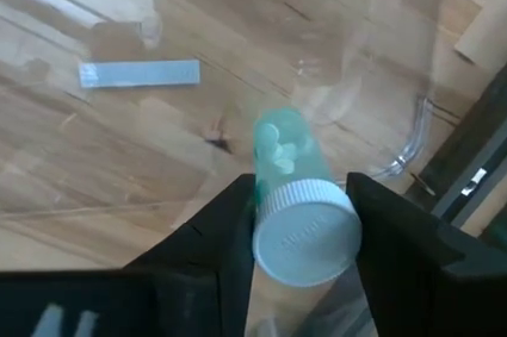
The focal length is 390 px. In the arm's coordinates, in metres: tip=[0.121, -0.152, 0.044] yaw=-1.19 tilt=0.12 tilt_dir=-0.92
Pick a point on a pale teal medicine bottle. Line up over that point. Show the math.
Pale teal medicine bottle: at (284, 151)
Going straight down, the gripper lands at: (307, 187)
Gap right in the image ≈ -0.006 m
Gap up in the image ≈ 0.009 m
Image right, in the arm's axes = (cos(yaw), sin(yaw)) = (cos(-1.19), sin(-1.19)) = (0.372, -0.928)
Image up, in the arm's axes = (-sin(yaw), cos(yaw)) = (0.928, 0.372)
Move = gap right * image right + gap up * image up = -0.006 * (0.372, -0.928) + 0.009 * (0.928, 0.372) = (0.006, 0.009) m
New position = tip + move = (0.121, -0.152) + (0.006, 0.009) = (0.127, -0.143) m
Length of the move = sqrt(0.006^2 + 0.009^2) = 0.011 m
Already lined up (within 0.02 m)? 0.011 < 0.02, so yes
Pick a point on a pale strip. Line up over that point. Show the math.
Pale strip: at (140, 74)
Going straight down, the gripper lands at: (307, 187)
Gap right in the image ≈ -0.055 m
Gap up in the image ≈ 0.022 m
Image right, in the arm's axes = (cos(yaw), sin(yaw)) = (cos(-1.19), sin(-1.19)) = (0.372, -0.928)
Image up, in the arm's axes = (-sin(yaw), cos(yaw)) = (0.928, 0.372)
Move = gap right * image right + gap up * image up = -0.055 * (0.372, -0.928) + 0.022 * (0.928, 0.372) = (0.000, 0.059) m
New position = tip + move = (0.121, -0.152) + (0.000, 0.059) = (0.121, -0.093) m
Length of the move = sqrt(0.000^2 + 0.059^2) = 0.059 m
Already lined up (within 0.02 m)? 0.059 >= 0.02, so no
